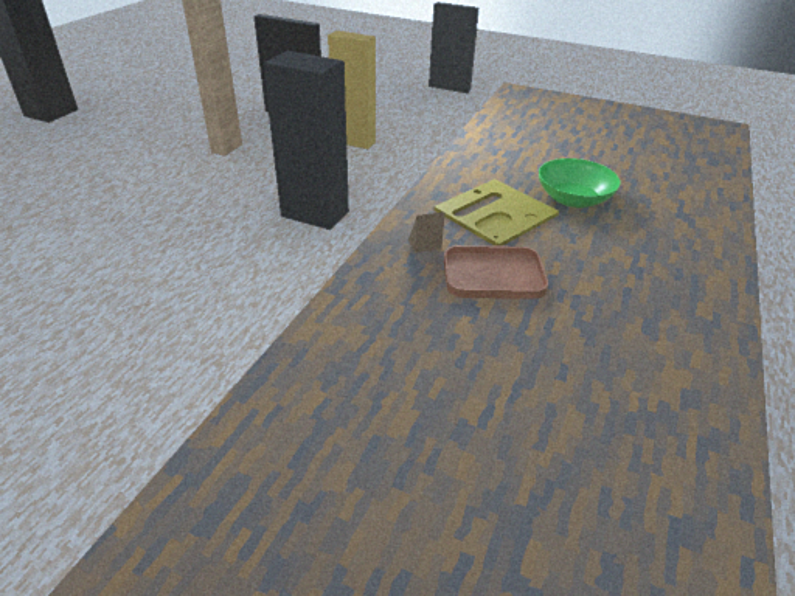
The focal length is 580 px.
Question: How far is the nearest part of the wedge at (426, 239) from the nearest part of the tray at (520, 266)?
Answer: About 2 cm

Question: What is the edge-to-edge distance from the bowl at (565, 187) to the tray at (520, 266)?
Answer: About 17 cm

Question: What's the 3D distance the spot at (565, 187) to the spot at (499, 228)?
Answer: About 23 cm

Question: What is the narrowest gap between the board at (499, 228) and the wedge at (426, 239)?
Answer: About 6 cm

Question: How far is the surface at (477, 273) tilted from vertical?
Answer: About 90°

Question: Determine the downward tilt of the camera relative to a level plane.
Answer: About 40°

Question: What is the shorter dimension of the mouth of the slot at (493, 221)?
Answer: About 4 cm

